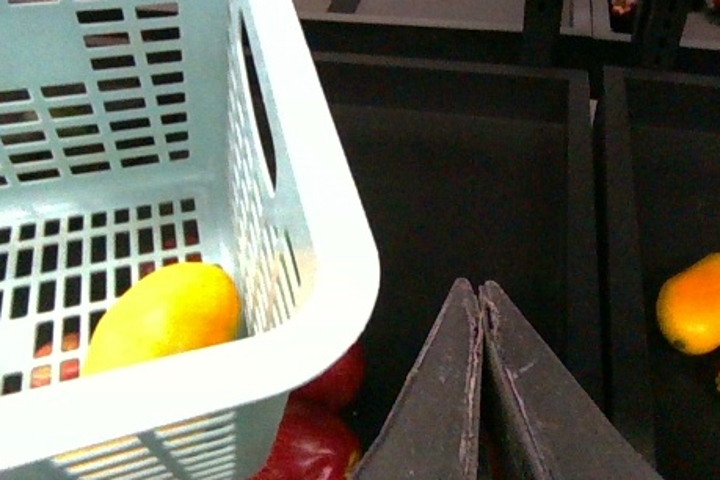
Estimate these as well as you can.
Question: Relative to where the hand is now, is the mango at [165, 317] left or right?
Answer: left

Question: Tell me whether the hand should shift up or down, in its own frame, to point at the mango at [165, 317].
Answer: down

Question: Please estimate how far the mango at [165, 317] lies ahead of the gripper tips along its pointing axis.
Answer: 5.6 in

